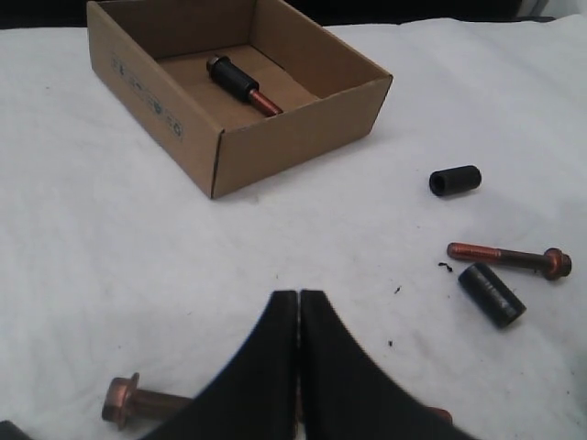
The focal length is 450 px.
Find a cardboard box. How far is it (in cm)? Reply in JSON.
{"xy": [298, 64], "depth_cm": 37.1}
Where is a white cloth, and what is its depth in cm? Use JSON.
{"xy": [131, 274], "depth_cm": 21.5}
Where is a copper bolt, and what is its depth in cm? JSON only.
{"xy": [127, 401], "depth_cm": 16.3}
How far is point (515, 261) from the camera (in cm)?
27.4
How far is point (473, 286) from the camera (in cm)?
25.0
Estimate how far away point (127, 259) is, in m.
0.220
